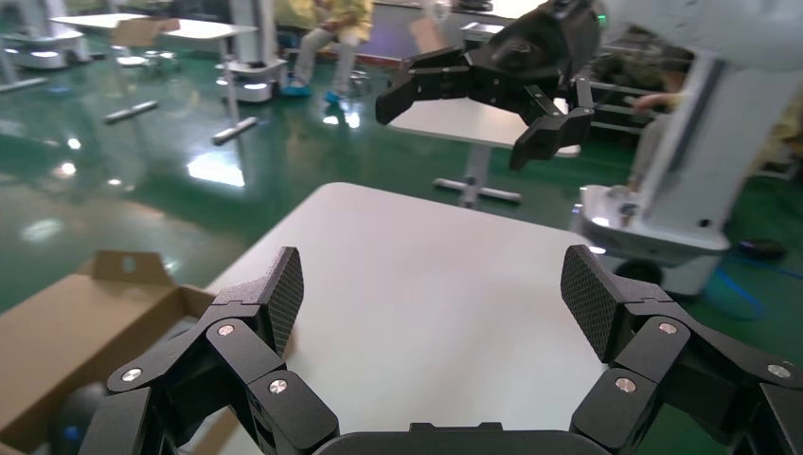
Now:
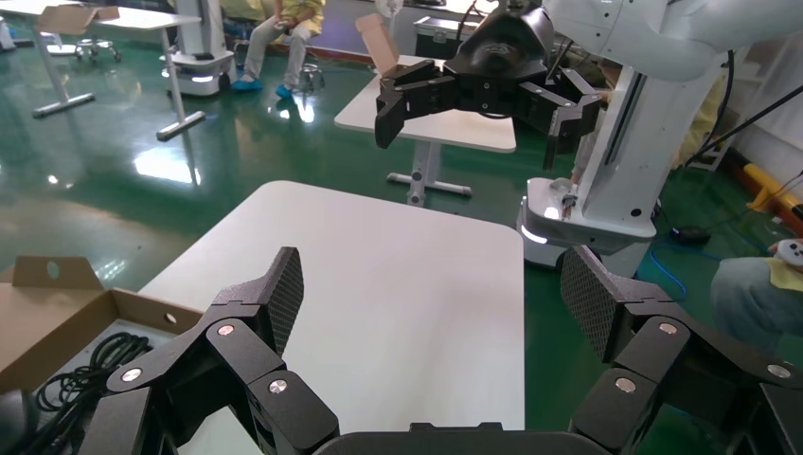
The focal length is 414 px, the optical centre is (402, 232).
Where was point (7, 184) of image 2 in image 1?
[80, 185]
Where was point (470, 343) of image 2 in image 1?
[544, 357]
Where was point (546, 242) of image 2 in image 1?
[605, 252]
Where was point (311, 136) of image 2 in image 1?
[356, 141]
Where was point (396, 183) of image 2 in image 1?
[443, 188]
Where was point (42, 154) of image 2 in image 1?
[110, 157]
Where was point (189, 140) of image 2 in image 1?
[242, 145]
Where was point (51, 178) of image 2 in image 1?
[117, 180]
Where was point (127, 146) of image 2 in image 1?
[185, 150]
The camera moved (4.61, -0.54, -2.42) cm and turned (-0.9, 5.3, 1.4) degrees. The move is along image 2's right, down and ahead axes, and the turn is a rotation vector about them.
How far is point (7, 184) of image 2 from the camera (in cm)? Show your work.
Match in image 1: (80, 185)
Lens distortion: small
Corrected for the turn = (80, 185) rotated by (0.9, -5.3, -1.4) degrees = (12, 183)
Parallax in x = 12 - 7 = 5 px, too small to triangulate
Depth: about 231.8 cm
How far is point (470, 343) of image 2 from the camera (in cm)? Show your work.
Match in image 1: (544, 357)
Lens distortion: small
Corrected for the turn = (544, 357) rotated by (0.9, -5.3, -1.4) degrees = (505, 344)
Parallax in x = 505 - 470 = 35 px
Pixels from centre = 505 - 402 = 103 px
Depth = (focal length * move right - pixels from centre * move ahead) / parallax = (414 * 4.61 - 103 * (-2.42)) / 35 = (1908.54 - (-249.26)) / 35 = 2157.8 / 35 = 61.7 cm
